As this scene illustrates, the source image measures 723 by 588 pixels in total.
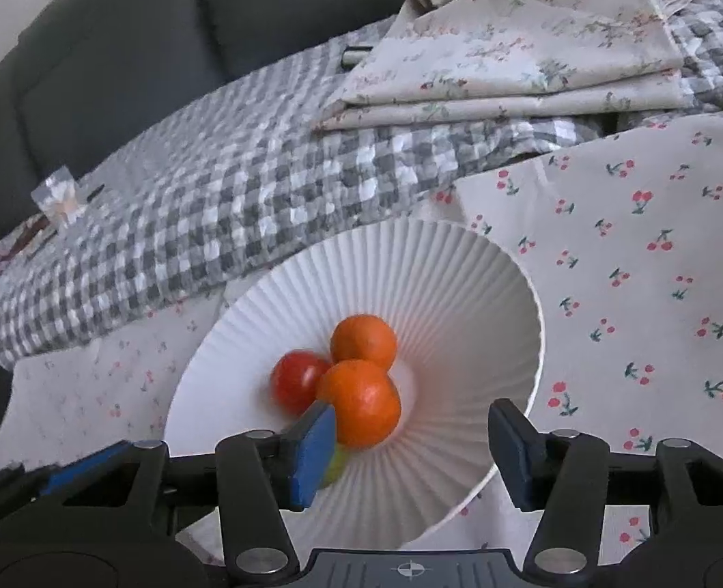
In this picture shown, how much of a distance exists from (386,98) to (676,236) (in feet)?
0.79

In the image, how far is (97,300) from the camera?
0.48 m

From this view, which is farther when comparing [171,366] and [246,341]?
[171,366]

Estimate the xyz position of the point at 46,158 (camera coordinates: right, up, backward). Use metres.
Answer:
(-0.747, 0.309, -1.002)

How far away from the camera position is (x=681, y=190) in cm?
23.8

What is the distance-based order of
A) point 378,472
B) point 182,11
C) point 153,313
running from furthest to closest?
point 182,11 → point 153,313 → point 378,472

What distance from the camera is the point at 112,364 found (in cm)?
44.2

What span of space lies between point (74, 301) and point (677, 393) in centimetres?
55.0

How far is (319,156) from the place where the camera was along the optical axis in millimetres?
405

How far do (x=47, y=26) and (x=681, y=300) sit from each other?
1.30 m

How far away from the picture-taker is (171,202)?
1.546 ft

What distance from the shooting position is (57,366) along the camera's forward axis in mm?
506

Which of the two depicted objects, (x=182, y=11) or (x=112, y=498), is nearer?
(x=112, y=498)

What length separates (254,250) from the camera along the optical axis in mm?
405

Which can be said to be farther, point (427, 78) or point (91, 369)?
point (91, 369)

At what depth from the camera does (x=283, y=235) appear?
0.39 m

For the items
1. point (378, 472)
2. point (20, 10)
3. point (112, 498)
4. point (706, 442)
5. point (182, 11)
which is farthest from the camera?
point (20, 10)

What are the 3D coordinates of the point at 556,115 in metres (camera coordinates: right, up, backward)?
(0.134, 0.125, -0.320)

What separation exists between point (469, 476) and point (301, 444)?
0.10 m

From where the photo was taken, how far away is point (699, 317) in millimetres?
193

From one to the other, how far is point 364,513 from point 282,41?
0.78 metres

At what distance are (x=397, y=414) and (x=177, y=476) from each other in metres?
0.16

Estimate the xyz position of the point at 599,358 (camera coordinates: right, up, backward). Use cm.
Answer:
(10.9, -3.0, -21.6)
